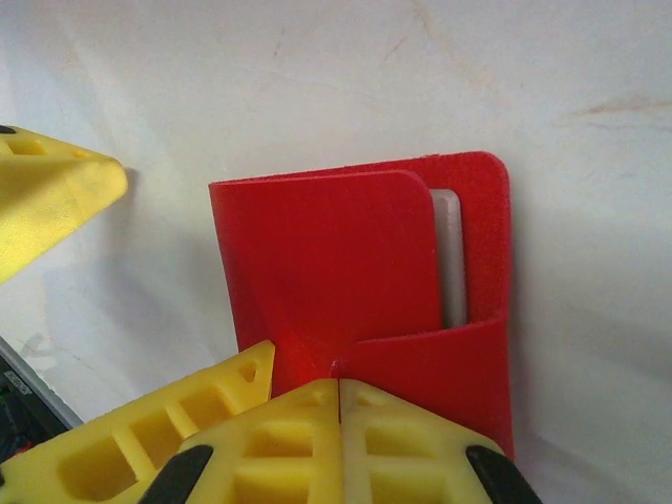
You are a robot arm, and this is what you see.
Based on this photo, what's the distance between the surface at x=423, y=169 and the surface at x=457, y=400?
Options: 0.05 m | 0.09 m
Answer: 0.05 m
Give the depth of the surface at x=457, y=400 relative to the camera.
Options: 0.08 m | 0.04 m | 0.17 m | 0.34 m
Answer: 0.08 m
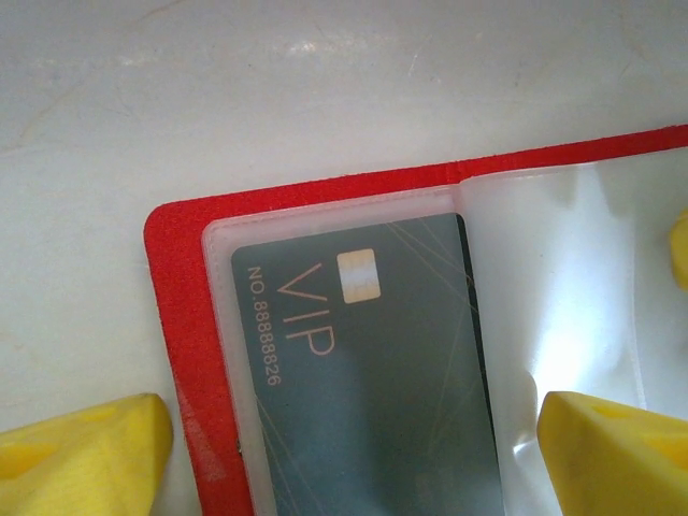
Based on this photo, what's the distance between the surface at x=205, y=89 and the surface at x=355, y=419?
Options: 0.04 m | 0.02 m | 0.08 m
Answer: 0.08 m
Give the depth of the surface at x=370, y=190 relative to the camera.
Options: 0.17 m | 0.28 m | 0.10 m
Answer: 0.10 m
